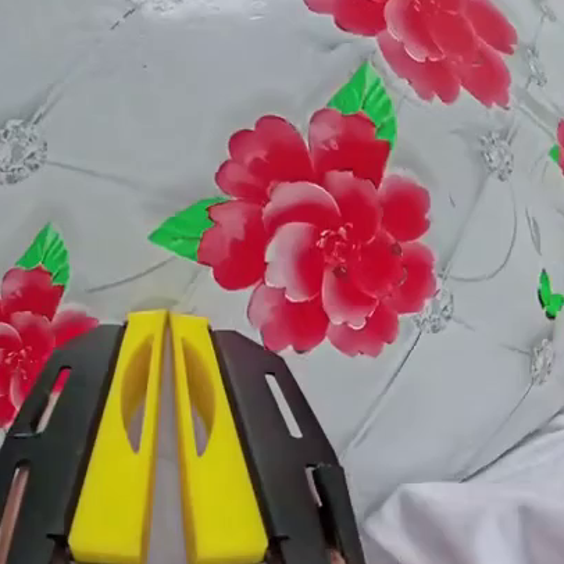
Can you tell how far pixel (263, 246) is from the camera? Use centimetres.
Approximately 21.0 cm

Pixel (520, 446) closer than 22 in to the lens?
Yes

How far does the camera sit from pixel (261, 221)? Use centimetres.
Approximately 21.0 cm

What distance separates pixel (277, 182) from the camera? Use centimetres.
Approximately 21.3 cm

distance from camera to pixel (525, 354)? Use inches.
Approximately 11.0 in

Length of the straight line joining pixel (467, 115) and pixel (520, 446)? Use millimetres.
Approximately 250 mm

